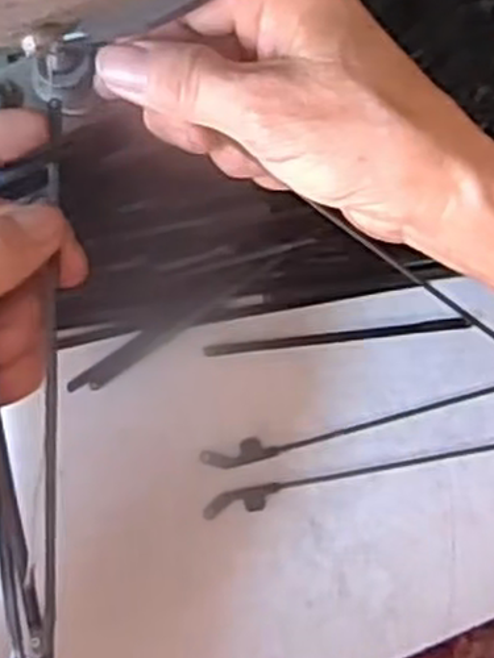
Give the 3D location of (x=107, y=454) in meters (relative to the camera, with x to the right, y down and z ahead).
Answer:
(-0.050, 0.046, 0.354)

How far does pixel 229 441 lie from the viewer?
351mm

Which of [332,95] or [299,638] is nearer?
[332,95]

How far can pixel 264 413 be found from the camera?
35.2cm

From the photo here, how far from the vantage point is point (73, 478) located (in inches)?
13.89

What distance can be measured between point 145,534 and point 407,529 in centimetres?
9.4

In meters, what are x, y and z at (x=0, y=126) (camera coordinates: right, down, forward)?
(-0.071, -0.059, 0.290)

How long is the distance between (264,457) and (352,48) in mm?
154

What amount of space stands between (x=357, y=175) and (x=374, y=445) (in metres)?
0.12

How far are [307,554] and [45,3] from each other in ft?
0.71

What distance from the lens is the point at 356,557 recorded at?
13.58 inches

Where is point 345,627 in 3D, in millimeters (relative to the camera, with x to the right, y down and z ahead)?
(36, 107, 343)

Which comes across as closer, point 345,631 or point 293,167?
point 293,167

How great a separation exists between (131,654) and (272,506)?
0.07 m

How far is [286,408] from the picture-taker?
35.1 centimetres

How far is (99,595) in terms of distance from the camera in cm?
34.8

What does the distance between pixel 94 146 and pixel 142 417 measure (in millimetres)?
99

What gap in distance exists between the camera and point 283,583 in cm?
34.7

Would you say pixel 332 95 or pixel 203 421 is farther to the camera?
pixel 203 421

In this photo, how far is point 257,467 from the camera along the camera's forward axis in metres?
0.35

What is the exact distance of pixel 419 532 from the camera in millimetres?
342
